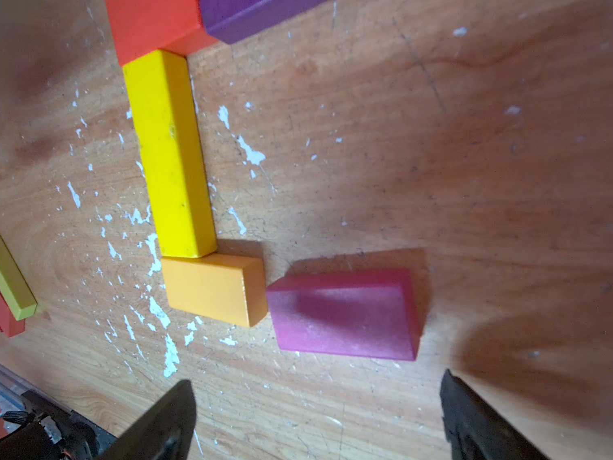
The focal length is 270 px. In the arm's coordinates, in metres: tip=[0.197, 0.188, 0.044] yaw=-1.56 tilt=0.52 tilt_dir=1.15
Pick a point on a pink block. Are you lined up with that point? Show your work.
Pink block: pixel (344, 313)
Spot straight below the gripper: (340, 362)
Error right in the picture ≈ 0.001 m
Error up in the picture ≈ 0.021 m
Picture right, in the arm's axes = (cos(yaw), sin(yaw)) = (cos(-1.56), sin(-1.56)) = (0.011, -1.000)
Picture up, in the arm's axes = (-sin(yaw), cos(yaw)) = (1.000, 0.011)
Move = error right × picture right + error up × picture up = 0.001 × (0.011, -1.000) + 0.021 × (1.000, 0.011) = (0.021, -0.001) m
Goal = tip + move = (0.197, 0.188) + (0.021, -0.001) = (0.218, 0.187) m
Length of the move = √(0.021² + (-0.001)²) = 0.021 m
Lined up (within 0.02 m)? 0.021 ≥ 0.02, so no
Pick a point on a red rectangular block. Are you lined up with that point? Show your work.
Red rectangular block: pixel (149, 26)
Spot straight below the gripper: (340, 362)
Error right in the picture ≈ -0.094 m
Error up in the picture ≈ 0.126 m
Picture right, in the arm's axes = (cos(yaw), sin(yaw)) = (cos(-1.56), sin(-1.56)) = (0.011, -1.000)
Picture up, in the arm's axes = (-sin(yaw), cos(yaw)) = (1.000, 0.011)
Move = error right × picture right + error up × picture up = -0.094 × (0.011, -1.000) + 0.126 × (1.000, 0.011) = (0.125, 0.095) m
Goal = tip + move = (0.197, 0.188) + (0.125, 0.095) = (0.322, 0.283) m
Length of the move = √(0.125² + 0.095²) = 0.157 m
Lined up (within 0.02 m)? 0.157 ≥ 0.02, so no
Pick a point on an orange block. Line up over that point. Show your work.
Orange block: pixel (11, 327)
Spot straight below the gripper: (340, 362)
Error right in the picture ≈ -0.425 m
Error up in the picture ≈ -0.108 m (as if seen from straight overhead; perspective puts the point's pixel above the landing spot)
Picture right, in the arm's axes = (cos(yaw), sin(yaw)) = (cos(-1.56), sin(-1.56)) = (0.011, -1.000)
Picture up, in the arm's axes = (-sin(yaw), cos(yaw)) = (1.000, 0.011)
Move = error right × picture right + error up × picture up = -0.425 × (0.011, -1.000) + (-0.108) × (1.000, 0.011) = (-0.113, 0.424) m
Goal = tip + move = (0.197, 0.188) + (-0.113, 0.424) = (0.084, 0.612) m
Length of the move = √((-0.113)² + 0.424²) = 0.439 m
Already lined up (within 0.02 m)? 0.439 ≥ 0.02, so no
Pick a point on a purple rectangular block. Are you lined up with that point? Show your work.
Purple rectangular block: pixel (233, 19)
Spot straight below the gripper: (340, 362)
Error right in the picture ≈ -0.047 m
Error up in the picture ≈ 0.121 m
Picture right, in the arm's axes = (cos(yaw), sin(yaw)) = (cos(-1.56), sin(-1.56)) = (0.011, -1.000)
Picture up, in the arm's axes = (-sin(yaw), cos(yaw)) = (1.000, 0.011)
Move = error right × picture right + error up × picture up = -0.047 × (0.011, -1.000) + 0.121 × (1.000, 0.011) = (0.120, 0.048) m
Goal = tip + move = (0.197, 0.188) + (0.120, 0.048) = (0.317, 0.236) m
Length of the move = √(0.120² + 0.048²) = 0.129 m
Lined up (within 0.02 m)? 0.129 ≥ 0.02, so no
